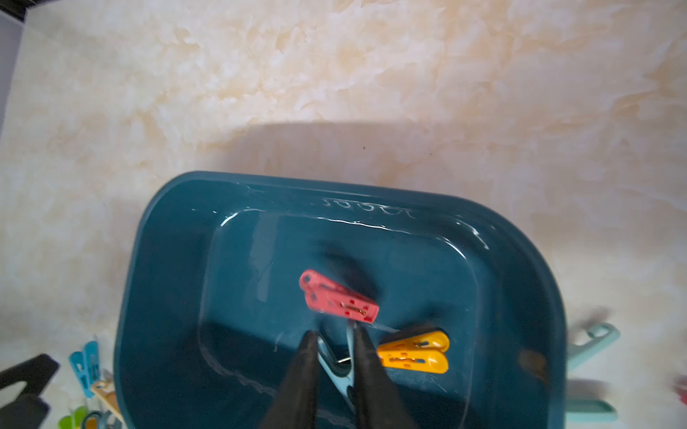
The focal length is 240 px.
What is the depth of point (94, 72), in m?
0.317
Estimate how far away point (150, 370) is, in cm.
17.7
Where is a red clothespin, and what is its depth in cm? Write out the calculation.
Position in the image: (330, 298)
Opposite edges: (299, 283), (374, 321)
Apparent size = √((374 - 299)² + (321 - 283)²) = 84 px
Actual size ≈ 6.0 cm
Distance = focal length × actual size / apparent size = 240 × 6.0 / 84 = 17.1 cm
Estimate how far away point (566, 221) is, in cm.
15.3
